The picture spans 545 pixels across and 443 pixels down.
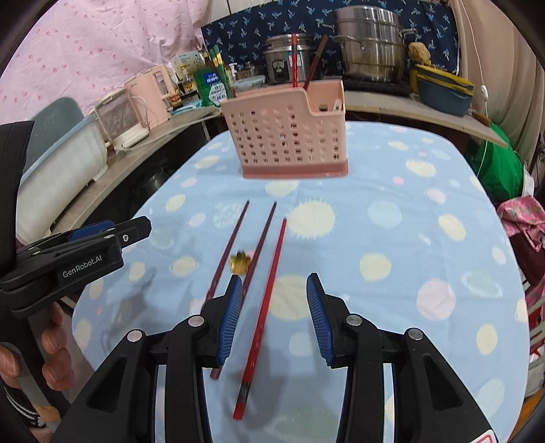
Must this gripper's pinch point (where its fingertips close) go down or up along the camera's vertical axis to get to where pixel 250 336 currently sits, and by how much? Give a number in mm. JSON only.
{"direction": "down", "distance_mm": 66}

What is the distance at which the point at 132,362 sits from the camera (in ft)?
0.158

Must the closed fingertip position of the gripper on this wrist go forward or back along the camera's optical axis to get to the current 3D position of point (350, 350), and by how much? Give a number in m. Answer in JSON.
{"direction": "back", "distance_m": 0.065}

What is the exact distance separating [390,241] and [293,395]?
192 mm

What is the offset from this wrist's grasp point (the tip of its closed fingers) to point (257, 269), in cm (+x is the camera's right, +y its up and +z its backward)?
(-1.9, -0.8, -10.5)

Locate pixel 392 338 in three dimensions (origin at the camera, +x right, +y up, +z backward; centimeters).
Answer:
(4.9, -4.5, -6.8)

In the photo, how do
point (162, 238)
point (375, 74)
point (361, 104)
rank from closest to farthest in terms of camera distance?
1. point (162, 238)
2. point (361, 104)
3. point (375, 74)

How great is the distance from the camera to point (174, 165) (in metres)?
0.722

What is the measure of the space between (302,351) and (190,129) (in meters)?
0.784

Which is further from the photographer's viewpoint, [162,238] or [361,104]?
[361,104]

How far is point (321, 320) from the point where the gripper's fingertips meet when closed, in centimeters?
4.9

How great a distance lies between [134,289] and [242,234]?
7.10 inches

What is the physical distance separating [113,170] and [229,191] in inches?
15.36

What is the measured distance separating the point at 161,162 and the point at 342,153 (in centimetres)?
64.9

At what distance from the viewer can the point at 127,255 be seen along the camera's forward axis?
0.298 metres

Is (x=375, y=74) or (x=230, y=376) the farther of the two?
(x=375, y=74)

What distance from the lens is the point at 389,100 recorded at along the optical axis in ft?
1.761

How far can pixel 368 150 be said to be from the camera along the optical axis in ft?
1.200

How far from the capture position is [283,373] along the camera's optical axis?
152 millimetres

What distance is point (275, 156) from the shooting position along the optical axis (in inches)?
12.73

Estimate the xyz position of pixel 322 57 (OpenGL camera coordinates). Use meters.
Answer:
(0.262, 0.926, -0.841)

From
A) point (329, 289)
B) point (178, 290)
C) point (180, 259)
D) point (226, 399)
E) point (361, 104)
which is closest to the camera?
point (226, 399)

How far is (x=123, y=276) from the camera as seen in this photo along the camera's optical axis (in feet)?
0.871

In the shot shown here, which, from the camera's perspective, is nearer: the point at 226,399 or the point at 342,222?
the point at 226,399

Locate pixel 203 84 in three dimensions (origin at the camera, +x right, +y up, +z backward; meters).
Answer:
(-0.264, 0.544, -0.626)

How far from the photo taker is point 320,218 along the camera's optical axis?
267 millimetres

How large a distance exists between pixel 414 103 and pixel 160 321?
0.875 metres
